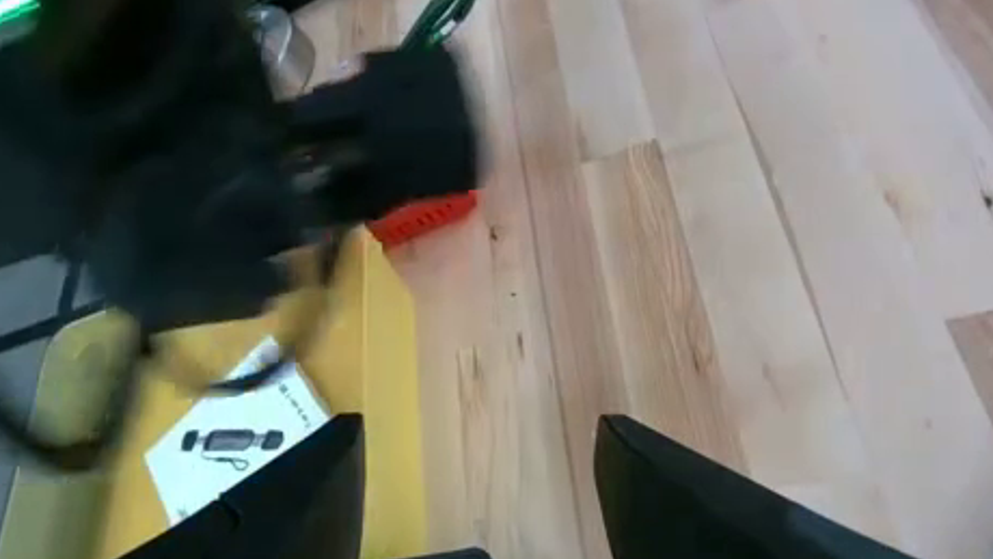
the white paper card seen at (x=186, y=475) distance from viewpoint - 42.0 centimetres
